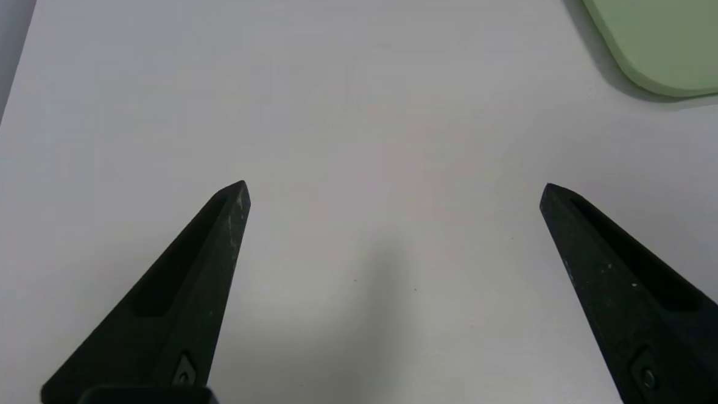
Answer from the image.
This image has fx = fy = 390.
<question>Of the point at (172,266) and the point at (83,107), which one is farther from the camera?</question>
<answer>The point at (83,107)</answer>
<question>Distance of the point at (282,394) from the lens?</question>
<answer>7.5 inches</answer>
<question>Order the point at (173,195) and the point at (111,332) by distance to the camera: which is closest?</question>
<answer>The point at (111,332)</answer>
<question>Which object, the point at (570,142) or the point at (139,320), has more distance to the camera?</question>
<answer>The point at (570,142)</answer>
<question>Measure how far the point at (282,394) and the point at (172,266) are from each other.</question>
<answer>5.2 inches</answer>
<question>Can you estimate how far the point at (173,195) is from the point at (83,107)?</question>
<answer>4.4 inches</answer>
